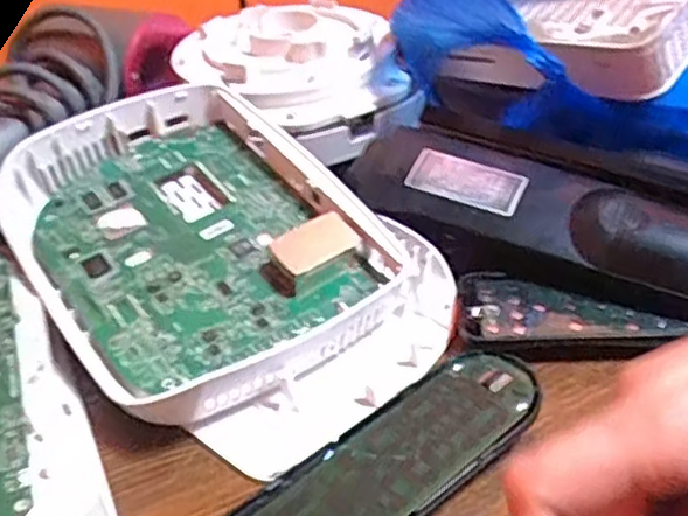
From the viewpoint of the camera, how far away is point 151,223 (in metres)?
0.376

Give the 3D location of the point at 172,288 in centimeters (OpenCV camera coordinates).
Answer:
(-7.6, 1.4, 35.0)

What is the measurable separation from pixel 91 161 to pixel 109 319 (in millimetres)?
104

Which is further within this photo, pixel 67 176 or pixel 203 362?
pixel 67 176

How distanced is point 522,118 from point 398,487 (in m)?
0.200

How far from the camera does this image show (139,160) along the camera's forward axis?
40.9 cm

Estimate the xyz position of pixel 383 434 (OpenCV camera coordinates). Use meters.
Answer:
(0.015, 0.067, 0.292)

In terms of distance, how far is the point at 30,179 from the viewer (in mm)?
383

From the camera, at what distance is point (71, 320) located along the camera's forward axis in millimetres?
343

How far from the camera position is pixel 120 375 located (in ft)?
1.060

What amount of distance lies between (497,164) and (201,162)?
0.501ft

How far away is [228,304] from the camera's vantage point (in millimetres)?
344

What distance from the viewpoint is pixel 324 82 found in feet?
1.425

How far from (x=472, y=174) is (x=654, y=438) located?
21.2 centimetres

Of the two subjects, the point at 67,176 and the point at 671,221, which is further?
the point at 67,176

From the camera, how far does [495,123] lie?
1.286 ft

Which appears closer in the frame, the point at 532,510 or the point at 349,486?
the point at 532,510

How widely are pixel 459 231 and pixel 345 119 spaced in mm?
111

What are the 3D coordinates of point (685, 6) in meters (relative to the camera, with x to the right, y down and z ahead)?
(0.161, -0.119, 0.359)

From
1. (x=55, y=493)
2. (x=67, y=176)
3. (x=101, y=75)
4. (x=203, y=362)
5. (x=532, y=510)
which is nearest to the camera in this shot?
(x=532, y=510)

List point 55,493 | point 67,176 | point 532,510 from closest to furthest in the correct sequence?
point 532,510
point 55,493
point 67,176

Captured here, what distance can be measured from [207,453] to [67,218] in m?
0.142

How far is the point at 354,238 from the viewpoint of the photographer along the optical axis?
351mm
